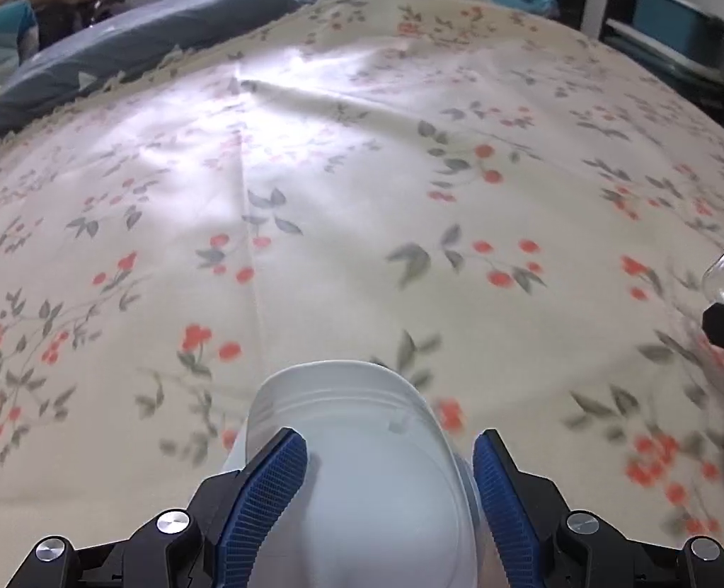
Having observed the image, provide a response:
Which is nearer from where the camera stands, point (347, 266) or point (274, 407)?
point (274, 407)

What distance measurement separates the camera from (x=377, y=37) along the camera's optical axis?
49.0cm

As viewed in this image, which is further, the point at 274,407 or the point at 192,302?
the point at 192,302

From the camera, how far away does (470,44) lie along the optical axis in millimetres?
475

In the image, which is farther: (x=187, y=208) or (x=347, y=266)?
(x=187, y=208)

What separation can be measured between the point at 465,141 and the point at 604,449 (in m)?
0.215

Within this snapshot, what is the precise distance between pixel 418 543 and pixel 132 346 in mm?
156

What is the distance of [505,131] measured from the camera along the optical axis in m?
0.305

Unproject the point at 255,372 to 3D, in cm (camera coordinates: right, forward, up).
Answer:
(-4.3, 17.2, -3.1)

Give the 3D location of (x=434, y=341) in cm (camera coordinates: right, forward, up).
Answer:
(3.0, 17.6, -1.9)

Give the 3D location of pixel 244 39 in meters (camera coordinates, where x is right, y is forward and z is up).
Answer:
(-0.165, 0.522, 0.360)

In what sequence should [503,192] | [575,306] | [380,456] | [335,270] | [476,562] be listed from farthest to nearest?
[503,192], [335,270], [575,306], [380,456], [476,562]

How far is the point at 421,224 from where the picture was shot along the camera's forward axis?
0.227 meters

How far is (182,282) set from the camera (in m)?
0.213

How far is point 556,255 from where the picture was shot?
206 mm

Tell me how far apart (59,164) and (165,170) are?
0.186 meters

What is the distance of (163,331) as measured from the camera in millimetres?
191

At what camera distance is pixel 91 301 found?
0.212 metres

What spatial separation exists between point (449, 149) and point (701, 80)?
1.165 meters

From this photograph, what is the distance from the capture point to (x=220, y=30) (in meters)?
0.529

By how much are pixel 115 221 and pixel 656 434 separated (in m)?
0.331

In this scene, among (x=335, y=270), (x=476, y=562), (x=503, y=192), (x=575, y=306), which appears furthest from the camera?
(x=503, y=192)

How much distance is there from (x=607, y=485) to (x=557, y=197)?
172 millimetres
